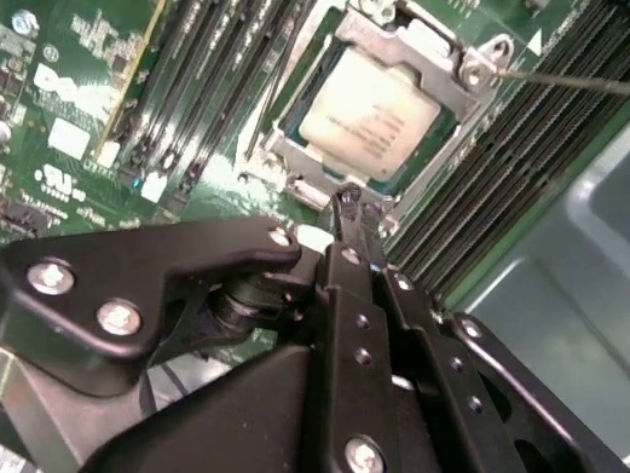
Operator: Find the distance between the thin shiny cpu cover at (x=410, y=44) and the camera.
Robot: Approx. 7 in.
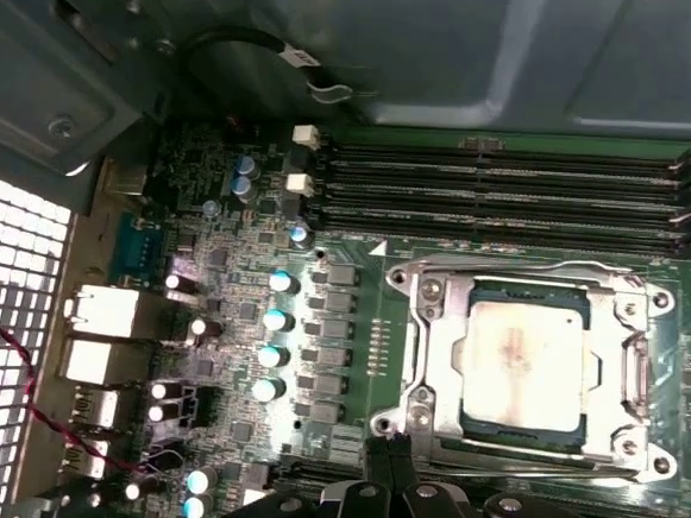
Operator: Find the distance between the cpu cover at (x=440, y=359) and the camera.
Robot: Approx. 7 in.
